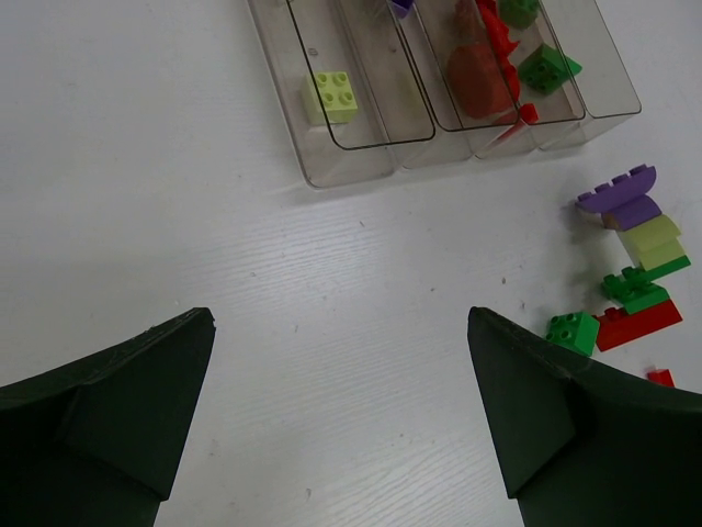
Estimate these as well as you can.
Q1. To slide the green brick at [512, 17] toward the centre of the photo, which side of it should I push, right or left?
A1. right

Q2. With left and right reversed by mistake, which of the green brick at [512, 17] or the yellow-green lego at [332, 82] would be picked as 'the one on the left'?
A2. the green brick

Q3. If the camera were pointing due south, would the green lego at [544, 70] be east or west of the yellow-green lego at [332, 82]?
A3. west

